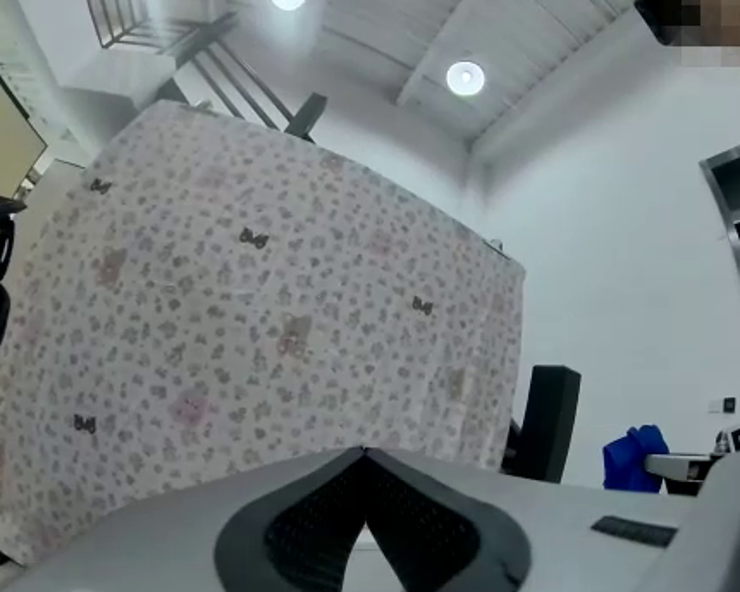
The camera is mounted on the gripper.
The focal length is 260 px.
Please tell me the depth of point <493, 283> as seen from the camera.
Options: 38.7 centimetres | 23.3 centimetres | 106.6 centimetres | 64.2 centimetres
106.6 centimetres
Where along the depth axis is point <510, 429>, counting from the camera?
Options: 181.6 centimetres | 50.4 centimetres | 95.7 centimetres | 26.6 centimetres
95.7 centimetres
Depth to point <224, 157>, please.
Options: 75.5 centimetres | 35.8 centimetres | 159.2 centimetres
75.5 centimetres
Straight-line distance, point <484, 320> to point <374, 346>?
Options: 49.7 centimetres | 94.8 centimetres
49.7 centimetres
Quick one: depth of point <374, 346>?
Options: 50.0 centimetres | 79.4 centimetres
79.4 centimetres
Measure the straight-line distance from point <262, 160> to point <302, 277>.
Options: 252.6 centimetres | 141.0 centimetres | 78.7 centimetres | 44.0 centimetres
44.0 centimetres
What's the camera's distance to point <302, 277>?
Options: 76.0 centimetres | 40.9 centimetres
76.0 centimetres
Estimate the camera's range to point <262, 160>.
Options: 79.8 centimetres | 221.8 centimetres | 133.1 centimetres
79.8 centimetres
